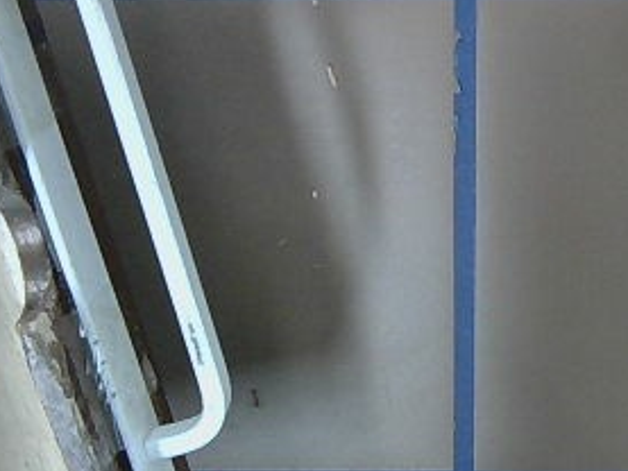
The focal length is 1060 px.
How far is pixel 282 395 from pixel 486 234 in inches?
4.96

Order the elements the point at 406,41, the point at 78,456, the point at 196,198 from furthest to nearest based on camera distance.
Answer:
the point at 196,198 → the point at 406,41 → the point at 78,456

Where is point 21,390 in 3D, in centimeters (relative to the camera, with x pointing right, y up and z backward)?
(-12.0, -6.5, -46.1)

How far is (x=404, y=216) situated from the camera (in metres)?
0.481

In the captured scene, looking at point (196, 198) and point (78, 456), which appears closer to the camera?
point (78, 456)

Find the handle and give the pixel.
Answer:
(98,207)

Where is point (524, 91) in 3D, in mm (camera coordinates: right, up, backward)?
(92, 63, -458)

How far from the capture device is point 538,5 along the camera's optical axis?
447 millimetres

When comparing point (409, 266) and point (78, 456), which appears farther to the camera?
point (409, 266)

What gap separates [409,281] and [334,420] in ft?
0.260

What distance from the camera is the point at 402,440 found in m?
0.511

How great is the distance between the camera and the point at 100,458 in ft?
1.090

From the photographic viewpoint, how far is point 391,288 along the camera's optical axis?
19.34 inches

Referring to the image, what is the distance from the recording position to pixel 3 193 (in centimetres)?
31.9

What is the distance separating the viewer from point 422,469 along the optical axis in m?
0.513

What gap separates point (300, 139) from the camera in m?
0.479

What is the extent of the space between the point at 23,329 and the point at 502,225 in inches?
9.12

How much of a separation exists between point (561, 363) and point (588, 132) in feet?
0.362
